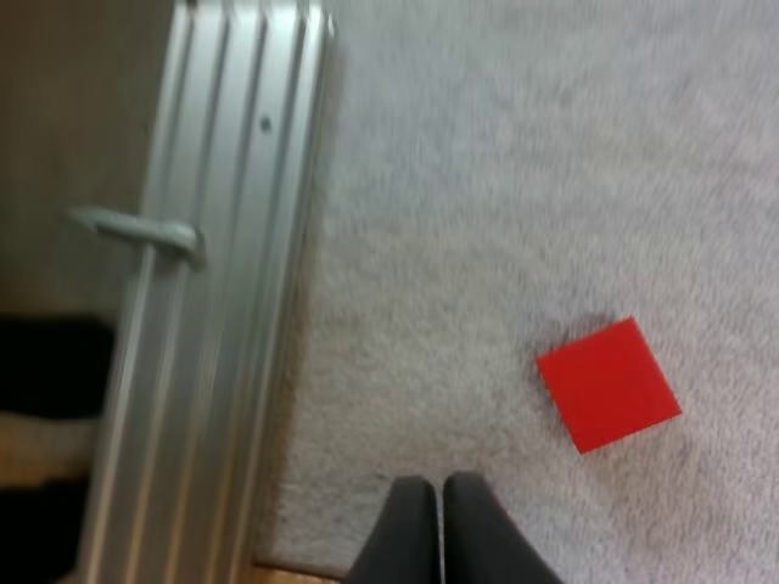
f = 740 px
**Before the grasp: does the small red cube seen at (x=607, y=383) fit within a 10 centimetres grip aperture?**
yes

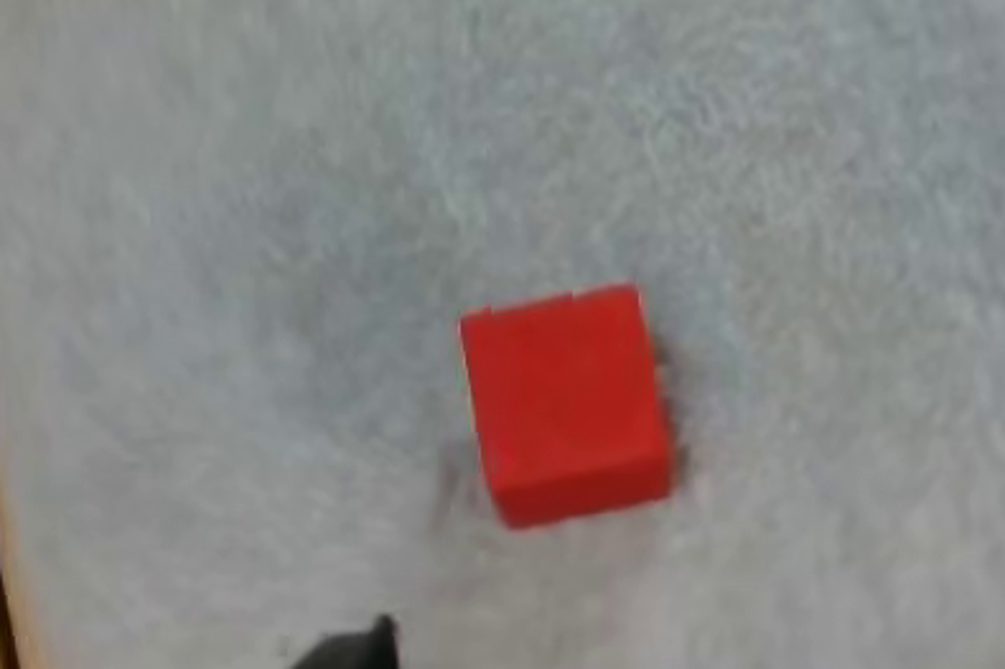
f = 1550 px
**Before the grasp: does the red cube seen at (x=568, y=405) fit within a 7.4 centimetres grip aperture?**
yes

